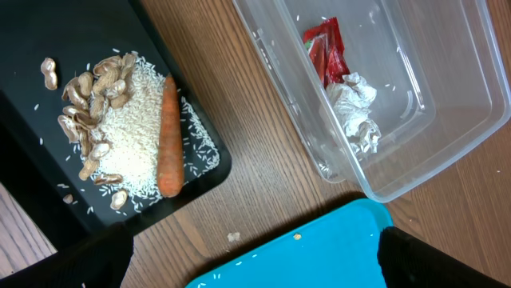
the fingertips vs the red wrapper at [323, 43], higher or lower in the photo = lower
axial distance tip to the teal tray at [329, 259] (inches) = 7.0
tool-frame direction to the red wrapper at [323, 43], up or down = up
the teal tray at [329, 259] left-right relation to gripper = right
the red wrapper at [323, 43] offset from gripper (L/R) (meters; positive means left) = -0.075
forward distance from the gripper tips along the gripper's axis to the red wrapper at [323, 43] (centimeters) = 24.0
